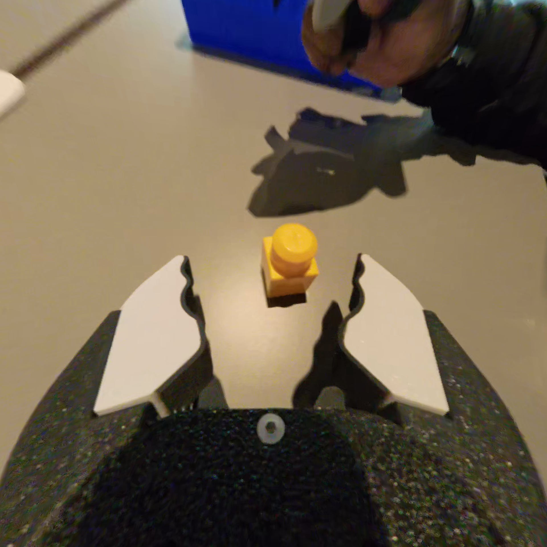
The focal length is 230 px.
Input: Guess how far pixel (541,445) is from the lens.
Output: 155 mm
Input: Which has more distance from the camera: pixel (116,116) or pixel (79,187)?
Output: Pixel (116,116)
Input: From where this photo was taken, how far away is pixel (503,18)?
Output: 183 mm
